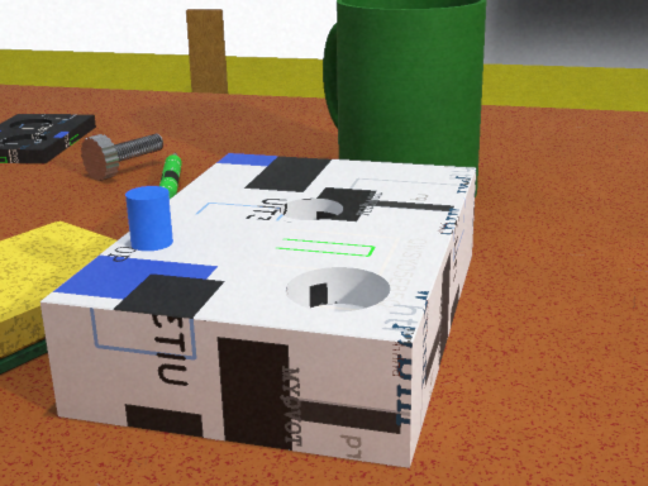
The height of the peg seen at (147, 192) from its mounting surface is 2.1 cm.
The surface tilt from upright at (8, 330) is 0°.
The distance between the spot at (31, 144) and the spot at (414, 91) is 28.9 cm.
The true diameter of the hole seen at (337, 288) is 3.6 cm.
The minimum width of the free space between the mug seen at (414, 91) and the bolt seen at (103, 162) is 11.4 cm.
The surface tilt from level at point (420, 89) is 90°.
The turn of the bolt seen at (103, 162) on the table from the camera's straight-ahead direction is 43°.
